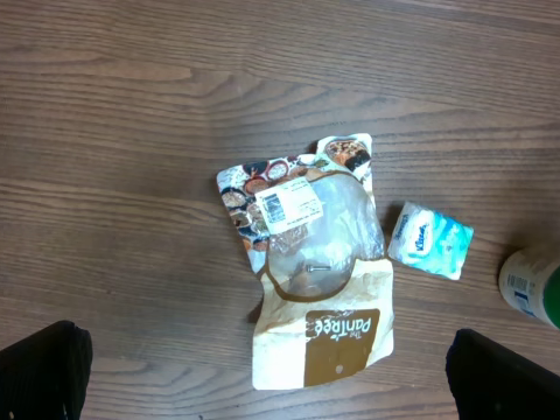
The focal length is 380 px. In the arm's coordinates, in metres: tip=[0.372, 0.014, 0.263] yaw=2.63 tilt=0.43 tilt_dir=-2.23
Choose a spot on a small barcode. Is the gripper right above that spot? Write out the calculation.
Small barcode: pixel (277, 216)
Where the gripper would land: (247, 240)
Gap right in the picture ≈ 0.024 m
Gap up in the picture ≈ 0.021 m
Picture right, in the arm's axes = (cos(yaw), sin(yaw)) = (cos(2.63), sin(2.63)) = (-0.872, 0.490)
Picture up, in the arm's axes = (-sin(yaw), cos(yaw)) = (-0.490, -0.872)
Move = gap right × picture right + gap up × picture up = 0.024 × (-0.872, 0.490) + 0.021 × (-0.490, -0.872) = (-0.031, -0.007) m
Target = tip + move = (0.372, 0.014) + (-0.031, -0.007) = (0.341, 0.007) m
Length of the move = √((-0.031)² + (-0.007)²) = 0.032 m
Lined up (within 0.02 m)? 0.032 ≥ 0.02, so no
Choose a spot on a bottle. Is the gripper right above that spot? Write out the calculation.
Bottle: pixel (557, 285)
Where the gripper would land: (247, 240)
Gap right in the picture ≈ 0.253 m
Gap up in the picture ≈ -0.034 m
Picture right, in the arm's axes = (cos(yaw), sin(yaw)) = (cos(2.63), sin(2.63)) = (-0.872, 0.490)
Picture up, in the arm's axes = (-sin(yaw), cos(yaw)) = (-0.490, -0.872)
Move = gap right × picture right + gap up × picture up = 0.253 × (-0.872, 0.490) + (-0.034) × (-0.490, -0.872) = (-0.204, 0.154) m
Target = tip + move = (0.372, 0.014) + (-0.204, 0.154) = (0.168, 0.168) m
Length of the move = √((-0.204)² + 0.154²) = 0.256 m
Lined up (within 0.02 m)? 0.256 ≥ 0.02, so no
